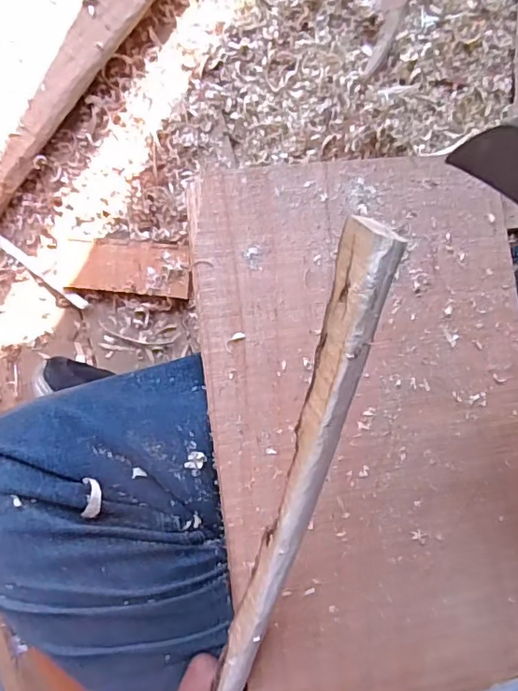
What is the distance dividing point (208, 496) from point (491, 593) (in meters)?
0.18

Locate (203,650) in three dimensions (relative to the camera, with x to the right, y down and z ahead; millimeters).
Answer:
(-32, 179, 311)

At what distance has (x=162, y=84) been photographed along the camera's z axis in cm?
50.2

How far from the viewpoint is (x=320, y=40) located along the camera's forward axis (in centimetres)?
48.9

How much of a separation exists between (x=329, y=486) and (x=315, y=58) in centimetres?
37.9

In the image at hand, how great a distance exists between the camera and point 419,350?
322 mm

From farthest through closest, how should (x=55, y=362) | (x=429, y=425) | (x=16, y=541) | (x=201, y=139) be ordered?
(x=201, y=139) > (x=55, y=362) > (x=429, y=425) > (x=16, y=541)

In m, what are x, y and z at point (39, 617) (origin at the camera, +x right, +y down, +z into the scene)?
(-0.122, 0.153, 0.304)

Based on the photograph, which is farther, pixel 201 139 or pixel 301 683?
pixel 201 139

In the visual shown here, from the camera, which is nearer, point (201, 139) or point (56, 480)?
point (56, 480)

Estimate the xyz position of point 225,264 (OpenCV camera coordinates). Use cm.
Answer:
(-1.8, -4.6, 31.6)

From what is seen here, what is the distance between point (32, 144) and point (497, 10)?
1.357 feet

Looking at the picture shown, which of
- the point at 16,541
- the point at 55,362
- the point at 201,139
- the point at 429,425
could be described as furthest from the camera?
the point at 201,139

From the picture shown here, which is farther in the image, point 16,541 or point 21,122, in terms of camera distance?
point 21,122

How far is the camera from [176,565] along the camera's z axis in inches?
11.84

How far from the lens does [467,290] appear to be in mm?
332

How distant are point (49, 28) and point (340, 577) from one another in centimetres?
49.6

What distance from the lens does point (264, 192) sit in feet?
1.07

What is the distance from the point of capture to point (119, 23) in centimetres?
48.0

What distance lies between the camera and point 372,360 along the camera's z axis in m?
0.32

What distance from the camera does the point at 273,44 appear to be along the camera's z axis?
1.616 feet

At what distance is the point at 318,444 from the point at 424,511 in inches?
5.77

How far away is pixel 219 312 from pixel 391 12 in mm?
331
